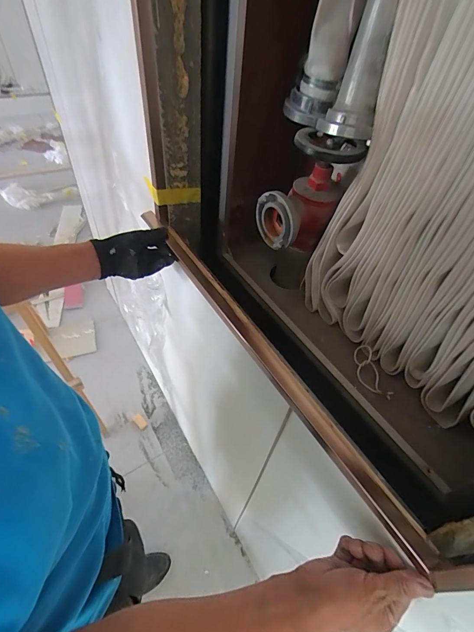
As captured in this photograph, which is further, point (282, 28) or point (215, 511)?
point (215, 511)

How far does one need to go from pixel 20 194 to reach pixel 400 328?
8.529ft

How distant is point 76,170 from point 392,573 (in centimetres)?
149.9

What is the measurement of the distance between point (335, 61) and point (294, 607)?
712 mm

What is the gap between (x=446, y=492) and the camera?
42.7 centimetres

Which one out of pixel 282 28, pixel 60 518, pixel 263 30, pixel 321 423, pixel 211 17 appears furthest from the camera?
pixel 211 17

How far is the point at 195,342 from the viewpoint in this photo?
2.490 ft

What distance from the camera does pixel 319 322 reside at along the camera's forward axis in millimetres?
682

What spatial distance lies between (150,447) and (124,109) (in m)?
1.21

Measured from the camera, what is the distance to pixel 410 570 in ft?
1.09

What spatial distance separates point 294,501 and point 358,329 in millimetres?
333

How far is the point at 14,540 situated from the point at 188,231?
0.61 meters

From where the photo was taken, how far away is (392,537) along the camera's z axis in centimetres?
34.9

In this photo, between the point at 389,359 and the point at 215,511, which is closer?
the point at 389,359

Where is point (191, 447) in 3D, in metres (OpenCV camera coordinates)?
(-0.191, 0.554, 1.347)

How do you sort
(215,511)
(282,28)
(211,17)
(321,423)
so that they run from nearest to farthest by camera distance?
(321,423) → (282,28) → (211,17) → (215,511)

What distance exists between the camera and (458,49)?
14.38 inches

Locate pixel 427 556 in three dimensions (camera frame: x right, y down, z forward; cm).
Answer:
(19.5, 24.6, 32.9)

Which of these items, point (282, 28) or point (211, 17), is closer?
point (282, 28)

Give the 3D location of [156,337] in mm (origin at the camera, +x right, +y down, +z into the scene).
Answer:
(-261, 70, 1037)

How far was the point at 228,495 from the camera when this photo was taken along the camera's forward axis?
1.11m

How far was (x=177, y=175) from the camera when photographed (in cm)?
60.1

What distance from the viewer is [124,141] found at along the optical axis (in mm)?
639
